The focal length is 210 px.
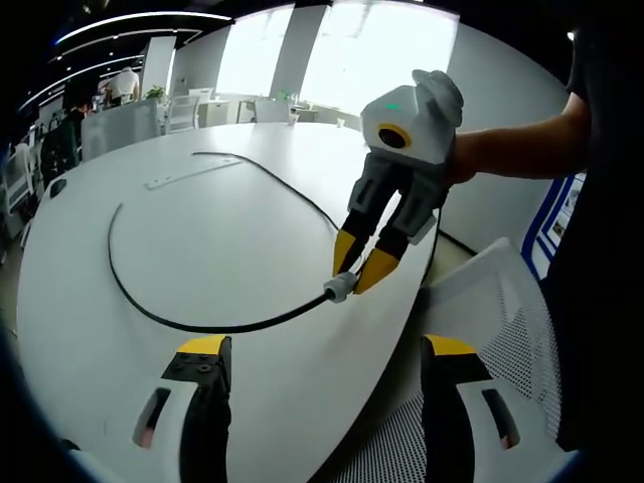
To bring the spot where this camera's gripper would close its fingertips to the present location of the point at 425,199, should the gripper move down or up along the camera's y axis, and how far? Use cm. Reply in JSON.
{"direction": "up", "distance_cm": 9.6}

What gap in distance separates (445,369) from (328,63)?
335.2 cm

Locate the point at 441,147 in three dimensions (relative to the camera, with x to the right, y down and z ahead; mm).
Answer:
(87, -73, 132)

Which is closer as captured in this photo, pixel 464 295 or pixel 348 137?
pixel 464 295

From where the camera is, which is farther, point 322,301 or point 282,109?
point 282,109

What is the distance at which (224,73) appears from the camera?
3167mm

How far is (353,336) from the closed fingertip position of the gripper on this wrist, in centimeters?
14.3

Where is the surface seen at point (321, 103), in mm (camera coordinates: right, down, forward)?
(-59, -2005, 2561)

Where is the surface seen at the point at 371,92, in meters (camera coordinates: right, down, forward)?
(0.576, -1.899, 2.127)

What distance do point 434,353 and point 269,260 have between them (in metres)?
0.27

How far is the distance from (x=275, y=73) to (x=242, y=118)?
96.7cm

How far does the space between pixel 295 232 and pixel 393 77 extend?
2.62 metres

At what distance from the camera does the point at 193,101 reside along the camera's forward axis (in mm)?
2094

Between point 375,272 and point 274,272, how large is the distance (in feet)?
0.53

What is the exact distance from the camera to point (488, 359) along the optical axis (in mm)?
161

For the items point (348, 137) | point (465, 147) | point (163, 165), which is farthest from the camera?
point (348, 137)

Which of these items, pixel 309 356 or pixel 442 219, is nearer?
pixel 309 356

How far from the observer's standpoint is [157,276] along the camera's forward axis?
22.4 cm

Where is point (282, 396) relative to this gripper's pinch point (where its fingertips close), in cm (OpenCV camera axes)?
(-4.6, 9.1, 5.1)

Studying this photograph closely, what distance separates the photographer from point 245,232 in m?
0.34

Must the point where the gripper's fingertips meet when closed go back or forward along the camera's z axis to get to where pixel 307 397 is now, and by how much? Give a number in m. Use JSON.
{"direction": "forward", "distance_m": 0.056}

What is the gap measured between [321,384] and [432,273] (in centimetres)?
181.8

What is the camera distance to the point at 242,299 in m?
0.24

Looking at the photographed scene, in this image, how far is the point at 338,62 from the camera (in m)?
2.13

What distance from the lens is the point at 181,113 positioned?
2050 millimetres

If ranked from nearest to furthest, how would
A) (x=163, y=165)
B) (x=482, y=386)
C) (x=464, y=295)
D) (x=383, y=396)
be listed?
1. (x=482, y=386)
2. (x=383, y=396)
3. (x=464, y=295)
4. (x=163, y=165)

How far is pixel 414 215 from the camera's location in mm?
169
